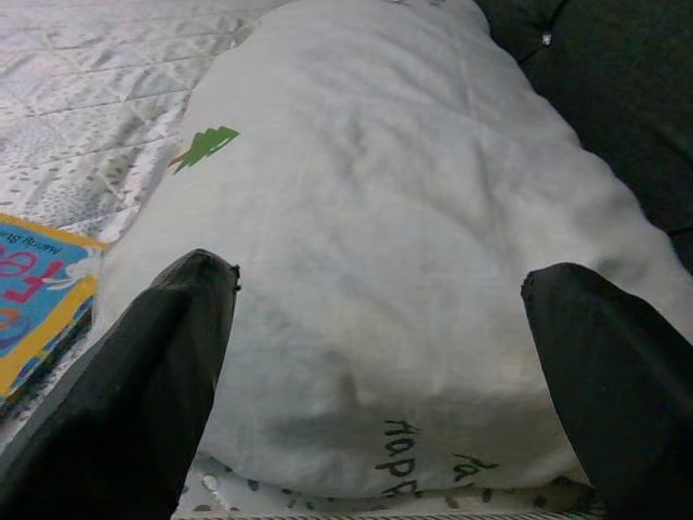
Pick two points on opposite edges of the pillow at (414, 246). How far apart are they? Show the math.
Actual size ≈ 31.3 cm
Edge pixels: (205, 454), (554, 109)
Size in pixels = √((554 - 205)² + (454 - 109)²) = 491 px
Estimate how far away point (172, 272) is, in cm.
8.8
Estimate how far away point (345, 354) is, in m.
0.197
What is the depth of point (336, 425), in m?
0.214
